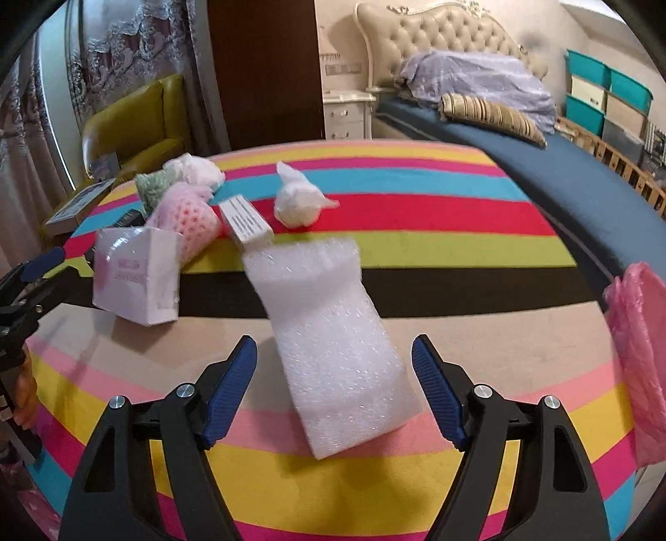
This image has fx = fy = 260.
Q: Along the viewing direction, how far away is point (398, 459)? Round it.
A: 10 cm.
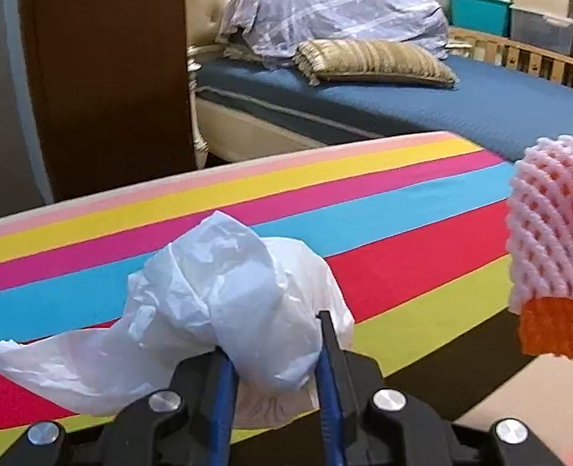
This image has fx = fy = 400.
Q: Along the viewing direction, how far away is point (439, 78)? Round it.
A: 133 cm.
